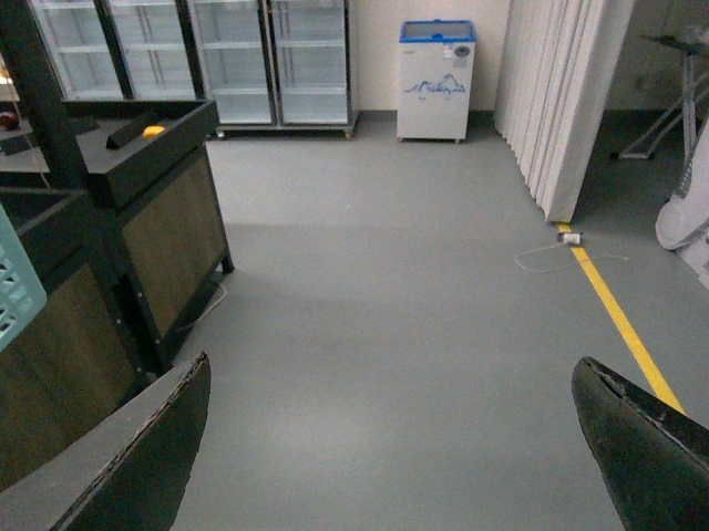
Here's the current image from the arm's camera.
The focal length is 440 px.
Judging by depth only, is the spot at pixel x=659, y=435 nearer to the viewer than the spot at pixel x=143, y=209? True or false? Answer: True
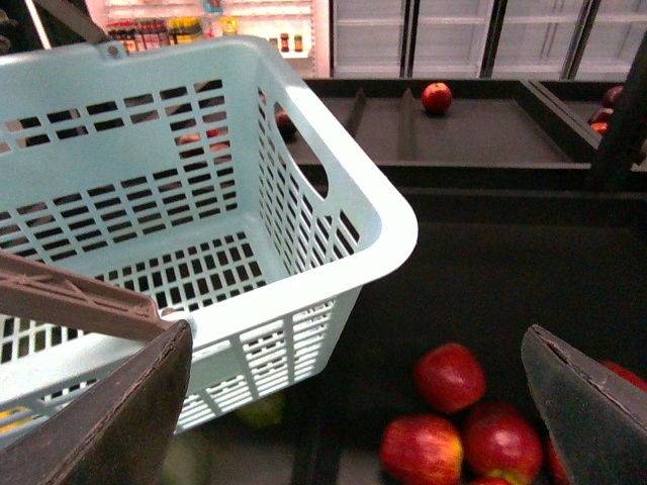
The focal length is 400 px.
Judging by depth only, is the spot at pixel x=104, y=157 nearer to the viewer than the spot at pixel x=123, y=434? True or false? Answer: False
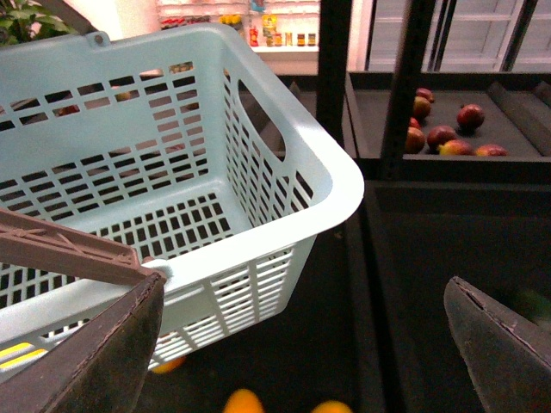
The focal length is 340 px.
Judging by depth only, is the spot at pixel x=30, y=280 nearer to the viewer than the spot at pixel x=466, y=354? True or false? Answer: False
